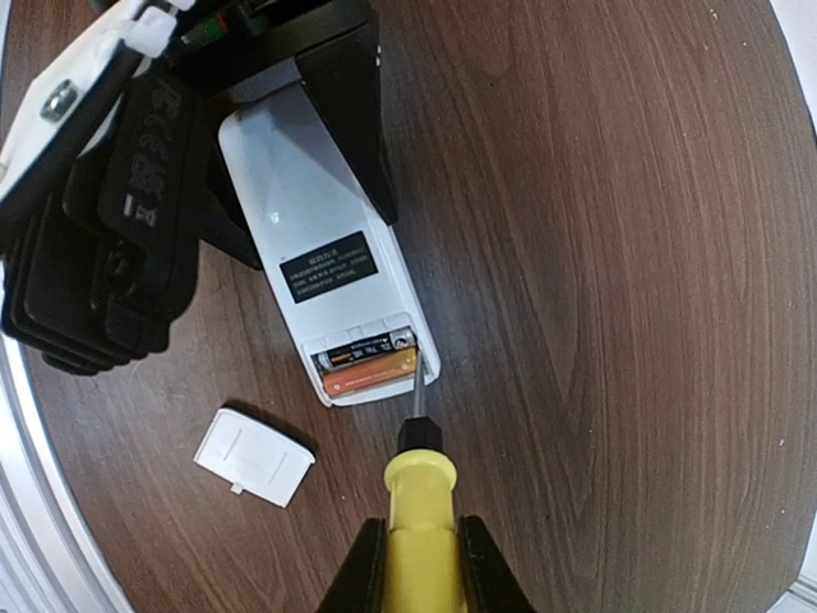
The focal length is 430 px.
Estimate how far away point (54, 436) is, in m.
0.154
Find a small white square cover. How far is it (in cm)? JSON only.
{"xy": [243, 450], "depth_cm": 17.9}
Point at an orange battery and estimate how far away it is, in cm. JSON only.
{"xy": [398, 364], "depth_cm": 17.1}
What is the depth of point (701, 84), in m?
0.256
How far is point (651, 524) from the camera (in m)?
0.260
